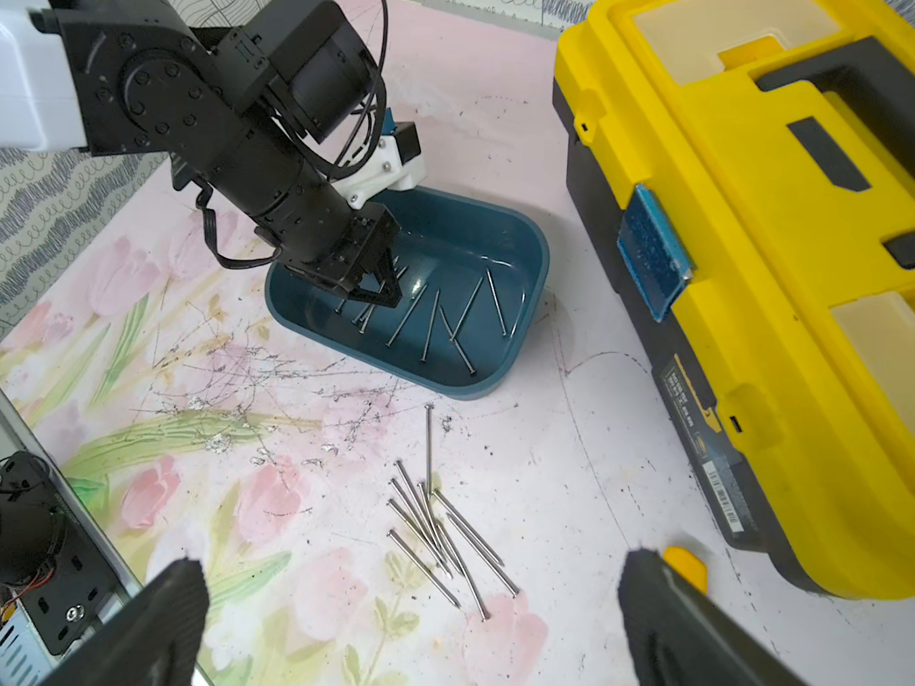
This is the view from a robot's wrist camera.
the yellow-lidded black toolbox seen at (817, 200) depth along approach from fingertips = 16.3 cm
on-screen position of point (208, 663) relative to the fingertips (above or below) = below
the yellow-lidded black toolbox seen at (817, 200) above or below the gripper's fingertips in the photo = above
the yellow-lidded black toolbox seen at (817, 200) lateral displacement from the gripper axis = 20.0 cm right
